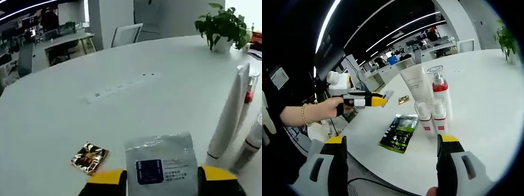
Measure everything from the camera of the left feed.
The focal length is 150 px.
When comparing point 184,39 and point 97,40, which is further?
point 97,40

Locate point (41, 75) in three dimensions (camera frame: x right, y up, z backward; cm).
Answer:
(-53.2, 12.9, -75.4)

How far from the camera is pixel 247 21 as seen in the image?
1521 millimetres

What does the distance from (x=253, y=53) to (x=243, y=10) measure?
4.586 ft

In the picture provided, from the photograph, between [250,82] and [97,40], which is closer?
[250,82]

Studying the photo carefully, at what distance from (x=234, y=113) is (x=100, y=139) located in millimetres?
267

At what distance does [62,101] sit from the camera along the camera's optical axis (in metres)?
0.477

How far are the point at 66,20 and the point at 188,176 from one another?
6.039 m

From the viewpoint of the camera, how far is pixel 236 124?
0.164m

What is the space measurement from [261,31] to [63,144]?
8.347 feet

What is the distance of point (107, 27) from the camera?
2553mm

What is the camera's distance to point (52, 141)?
1.046 feet

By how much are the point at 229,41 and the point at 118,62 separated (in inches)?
27.05

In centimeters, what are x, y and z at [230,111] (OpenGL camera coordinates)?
(11.8, -1.6, -14.9)

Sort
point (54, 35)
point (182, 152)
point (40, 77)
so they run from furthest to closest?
point (54, 35)
point (40, 77)
point (182, 152)

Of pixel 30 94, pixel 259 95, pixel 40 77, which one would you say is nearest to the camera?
pixel 259 95

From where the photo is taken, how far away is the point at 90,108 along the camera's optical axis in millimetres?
423

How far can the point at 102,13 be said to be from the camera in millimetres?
2365

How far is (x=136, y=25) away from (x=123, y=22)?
169.5cm

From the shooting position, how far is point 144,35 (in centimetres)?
343.1

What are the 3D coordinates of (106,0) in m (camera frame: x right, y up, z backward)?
(-0.502, 1.765, -2.269)

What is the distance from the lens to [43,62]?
186.2cm

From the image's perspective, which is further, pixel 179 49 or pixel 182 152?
pixel 179 49
